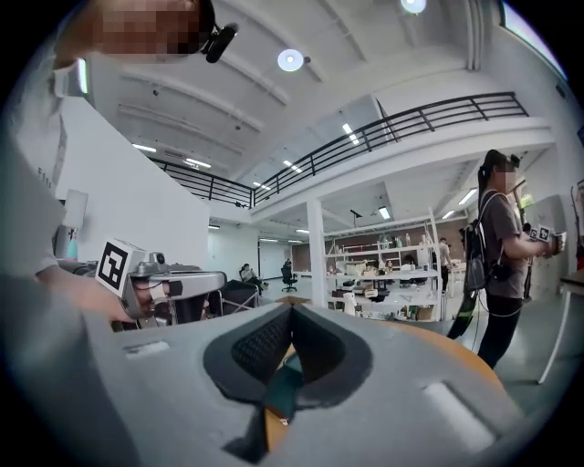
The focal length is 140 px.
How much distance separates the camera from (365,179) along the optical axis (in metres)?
2.110

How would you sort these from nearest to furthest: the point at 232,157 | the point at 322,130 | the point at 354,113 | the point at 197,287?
1. the point at 197,287
2. the point at 354,113
3. the point at 322,130
4. the point at 232,157

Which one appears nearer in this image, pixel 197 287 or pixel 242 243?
pixel 197 287

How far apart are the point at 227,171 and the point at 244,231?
11.276 ft

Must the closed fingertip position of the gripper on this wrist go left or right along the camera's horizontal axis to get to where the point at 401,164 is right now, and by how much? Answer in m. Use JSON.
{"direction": "right", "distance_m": 1.728}

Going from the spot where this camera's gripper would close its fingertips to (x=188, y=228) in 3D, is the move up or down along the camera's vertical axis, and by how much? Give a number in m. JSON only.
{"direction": "up", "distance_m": 0.118}

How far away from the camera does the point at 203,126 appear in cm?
381.5

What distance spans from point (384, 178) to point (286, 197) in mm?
2115

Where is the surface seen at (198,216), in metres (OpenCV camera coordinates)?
(-1.501, -0.258, 1.931)

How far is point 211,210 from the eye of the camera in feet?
11.527

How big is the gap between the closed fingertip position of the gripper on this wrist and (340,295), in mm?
2774

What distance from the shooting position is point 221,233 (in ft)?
15.471

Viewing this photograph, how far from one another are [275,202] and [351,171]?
2007mm

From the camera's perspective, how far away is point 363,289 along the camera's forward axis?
2326 mm

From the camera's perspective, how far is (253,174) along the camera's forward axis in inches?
277.19

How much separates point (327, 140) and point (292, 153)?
1631mm

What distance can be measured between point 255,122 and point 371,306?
20.992 feet

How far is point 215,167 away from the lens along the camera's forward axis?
5.819 meters

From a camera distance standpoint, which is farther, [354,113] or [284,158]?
[284,158]

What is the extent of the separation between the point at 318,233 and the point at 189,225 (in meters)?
2.251

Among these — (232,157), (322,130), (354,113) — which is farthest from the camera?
(232,157)

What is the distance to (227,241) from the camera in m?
4.824

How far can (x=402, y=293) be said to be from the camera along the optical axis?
2.004 metres

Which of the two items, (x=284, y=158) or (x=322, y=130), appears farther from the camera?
(x=284, y=158)

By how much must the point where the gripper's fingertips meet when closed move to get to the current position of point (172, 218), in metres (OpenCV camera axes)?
(-1.676, -0.255, 1.460)

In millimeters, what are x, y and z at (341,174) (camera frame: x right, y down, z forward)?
(913, -1091, 2386)

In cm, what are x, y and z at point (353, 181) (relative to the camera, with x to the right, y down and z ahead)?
(108.1, -92.5, 225.3)
